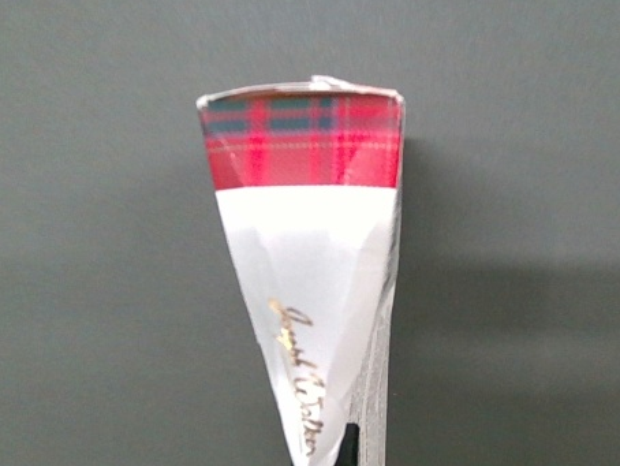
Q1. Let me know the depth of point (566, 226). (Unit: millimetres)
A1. 224

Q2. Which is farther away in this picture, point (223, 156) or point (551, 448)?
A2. point (551, 448)

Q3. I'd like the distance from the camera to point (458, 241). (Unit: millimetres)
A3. 232

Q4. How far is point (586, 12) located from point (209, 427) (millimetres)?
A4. 253

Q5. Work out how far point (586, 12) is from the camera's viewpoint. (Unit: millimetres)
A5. 208

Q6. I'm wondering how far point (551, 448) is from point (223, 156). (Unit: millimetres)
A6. 219

